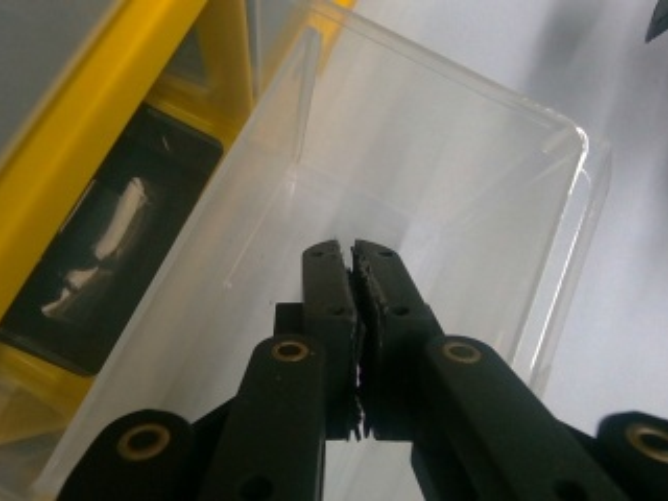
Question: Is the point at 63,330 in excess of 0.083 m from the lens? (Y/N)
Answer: Y.

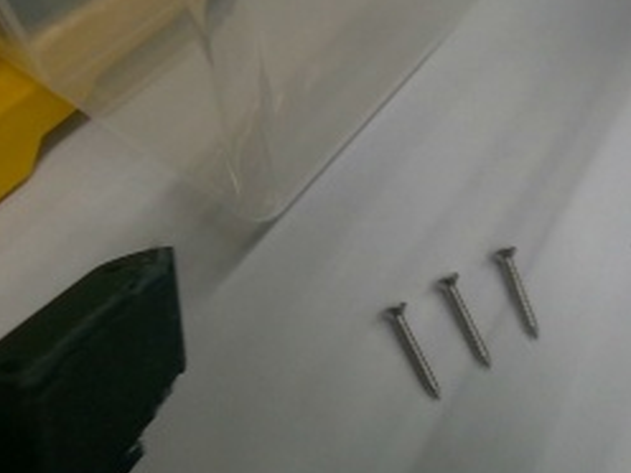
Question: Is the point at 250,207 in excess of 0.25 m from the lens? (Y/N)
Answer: N.

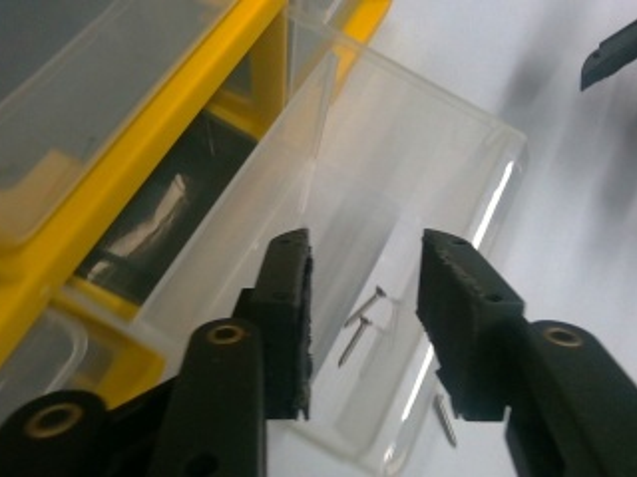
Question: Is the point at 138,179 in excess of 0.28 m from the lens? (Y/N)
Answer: N.

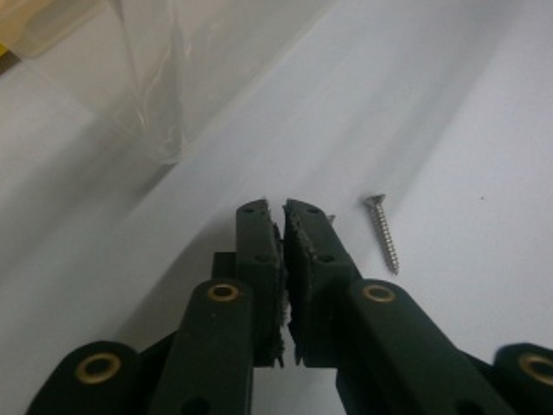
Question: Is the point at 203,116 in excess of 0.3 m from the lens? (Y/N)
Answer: N.

